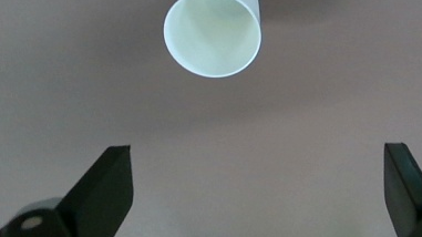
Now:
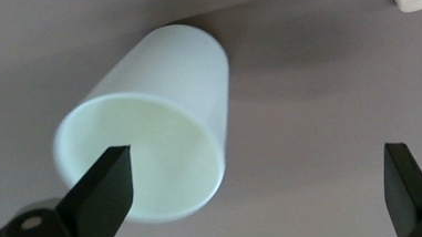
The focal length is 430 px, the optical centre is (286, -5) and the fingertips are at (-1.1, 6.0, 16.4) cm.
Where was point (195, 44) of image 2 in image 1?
out of view
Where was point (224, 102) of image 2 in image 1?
[257, 11]
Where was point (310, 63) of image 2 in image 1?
out of view
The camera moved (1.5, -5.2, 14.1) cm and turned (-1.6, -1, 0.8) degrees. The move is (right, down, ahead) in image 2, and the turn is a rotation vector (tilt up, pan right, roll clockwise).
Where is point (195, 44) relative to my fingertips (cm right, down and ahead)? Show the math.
In image 1: out of view, so can't triangulate
Depth by eye ≈ 23.5 cm
Right of the camera = (x − centre x) × depth ÷ focal length = (195 − 286) × 23.5 ÷ 430 = -5.0 cm
Down from the camera = (y − centre y) × depth ÷ focal length = (44 − (-5)) × 23.5 ÷ 430 = 2.7 cm
From the fingertips = (right, down, depth) − fingertips = (-5.0, 2.7, 23.5) − (-1.1, 6.0, 16.4) = (-3.9, -3.3, 7.1) cm
Is that point where the fingertips would close? no
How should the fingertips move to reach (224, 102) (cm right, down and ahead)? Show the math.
In image 1: (257, 11)
Lens distortion: small
With the camera's turn undone = (257, 11) rotated by (1.6, 1, -0.8) degrees = (265, -1)
Parallax in y = -1 − 102 = -103 px
Pixels from centre = -1 − (-5) = 4 px
Depth = (focal length × move down − pixels from centre × move ahead) ÷ parallax = (430 × (-5.2) − 4 × 14.1) ÷ (-103) = (-2236 − 56.4) ÷ (-103) = -2292.4 ÷ (-103) = 22.3 cm
Right of the camera = (x − centre x) × depth ÷ focal length = (224 − 286) × 22.3 ÷ 430 = -3.2 cm
Down from the camera = (y − centre y) × depth ÷ focal length = (102 − (-5)) × 22.3 ÷ 430 = 5.5 cm
From the fingertips = (right, down, depth) − fingertips = (-3.2, 5.5, 22.3) − (-1.1, 6.0, 16.4) = (-2.1, -0.5, 5.9) cm
Is that point where the fingertips would close? no
